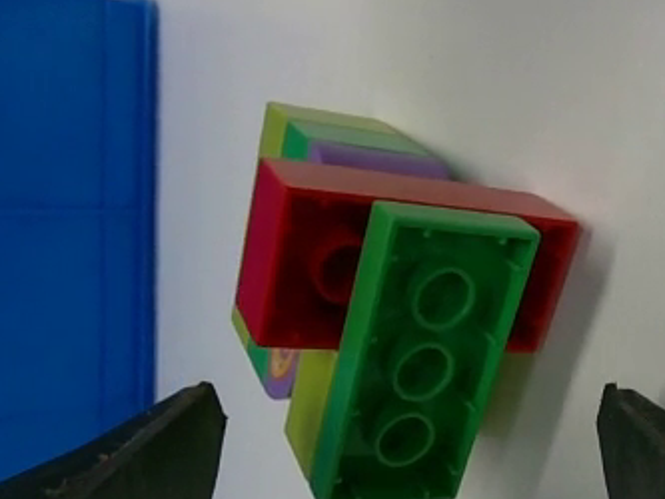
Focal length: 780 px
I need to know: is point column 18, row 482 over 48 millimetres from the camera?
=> yes
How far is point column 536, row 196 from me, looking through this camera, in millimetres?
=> 170 millimetres
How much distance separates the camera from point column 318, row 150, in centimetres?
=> 17.4 centimetres
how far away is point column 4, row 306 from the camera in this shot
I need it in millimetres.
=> 310 millimetres
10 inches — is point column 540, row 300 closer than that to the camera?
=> yes
